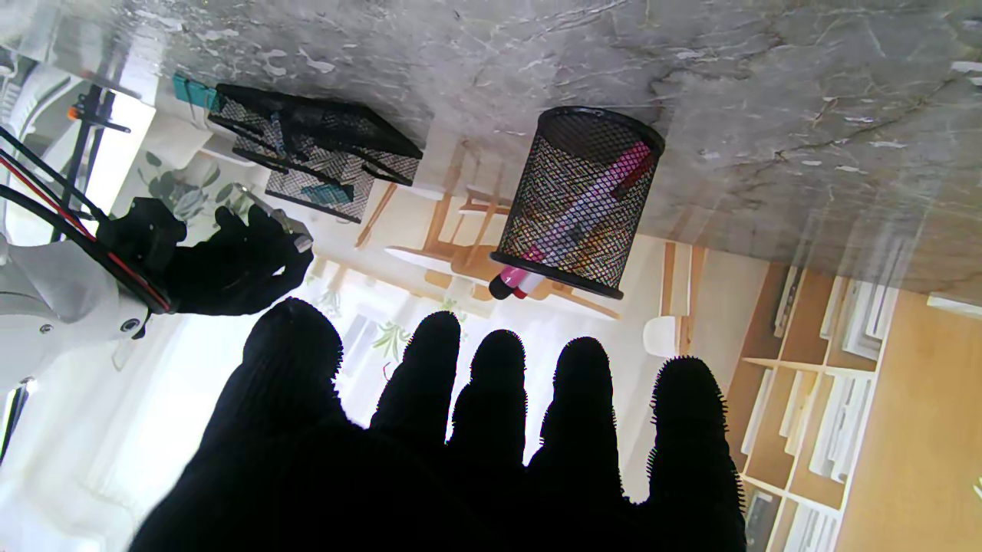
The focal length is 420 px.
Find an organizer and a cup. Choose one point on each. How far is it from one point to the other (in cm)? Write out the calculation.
Organizer: pixel (314, 150), depth: about 42.6 cm
Cup: pixel (576, 202), depth: about 25.3 cm
Offset across the image: about 24.2 cm
Depth offset = 42.6 - 25.3 = 17.3 cm
Distance = sqrt(offset across the image^2 + depth offset^2) = sqrt(24.2^2 + 17.3^2) = 29.7 cm
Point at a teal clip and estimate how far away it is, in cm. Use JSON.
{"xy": [191, 91], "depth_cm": 47.6}
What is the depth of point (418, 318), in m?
0.65
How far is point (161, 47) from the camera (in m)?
0.38
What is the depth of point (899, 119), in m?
0.16
